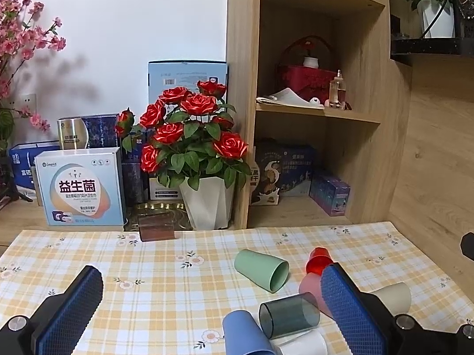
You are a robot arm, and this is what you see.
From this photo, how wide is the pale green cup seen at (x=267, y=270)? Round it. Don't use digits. seven centimetres
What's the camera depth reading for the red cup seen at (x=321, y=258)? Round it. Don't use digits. fifty-six centimetres
